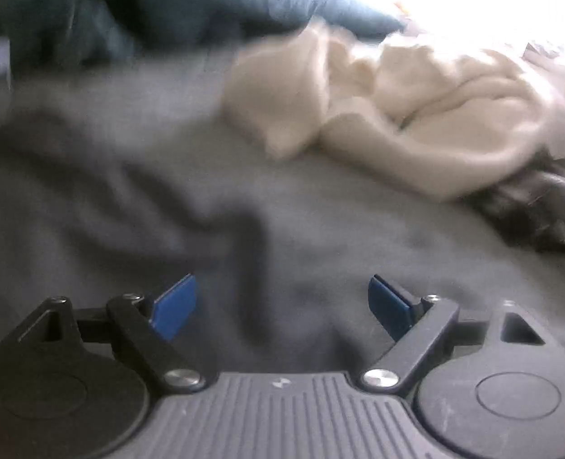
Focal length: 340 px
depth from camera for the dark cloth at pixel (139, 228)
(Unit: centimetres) 21.1cm.
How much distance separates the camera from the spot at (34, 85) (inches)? 16.4in.
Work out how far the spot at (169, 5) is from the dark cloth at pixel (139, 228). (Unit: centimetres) 53.2cm.
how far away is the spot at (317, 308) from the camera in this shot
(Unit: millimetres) 186mm.
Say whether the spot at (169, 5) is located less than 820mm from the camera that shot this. Yes.
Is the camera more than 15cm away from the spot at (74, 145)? Yes.
